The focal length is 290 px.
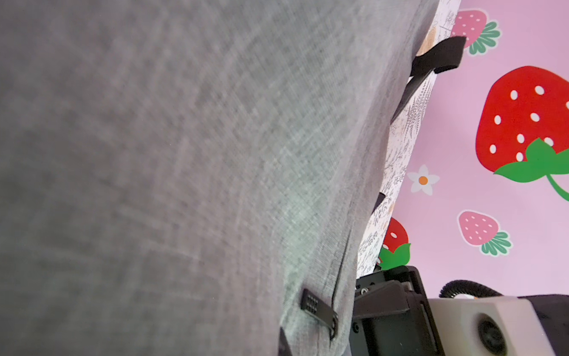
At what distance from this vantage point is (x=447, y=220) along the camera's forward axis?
2.105ft

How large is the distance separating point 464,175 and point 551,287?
23.2 cm

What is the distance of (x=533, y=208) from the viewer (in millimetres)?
557

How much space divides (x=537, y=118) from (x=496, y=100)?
0.066 metres

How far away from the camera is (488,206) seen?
59.5cm

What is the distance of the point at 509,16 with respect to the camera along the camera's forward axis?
1.751 ft

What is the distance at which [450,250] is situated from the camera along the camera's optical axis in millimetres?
648

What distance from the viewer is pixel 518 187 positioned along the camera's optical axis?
1.848ft

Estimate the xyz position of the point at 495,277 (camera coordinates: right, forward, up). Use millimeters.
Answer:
(421, 610, -186)

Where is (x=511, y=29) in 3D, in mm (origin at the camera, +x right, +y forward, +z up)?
(400, 535, 247)

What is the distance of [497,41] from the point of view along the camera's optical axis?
54.8 centimetres

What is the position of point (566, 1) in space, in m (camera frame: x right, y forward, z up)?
(0.453, 0.493, 0.268)

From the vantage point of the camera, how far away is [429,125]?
629 millimetres

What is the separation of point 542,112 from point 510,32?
144 mm

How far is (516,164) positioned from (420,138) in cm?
16.6

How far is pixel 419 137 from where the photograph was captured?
64.3 cm
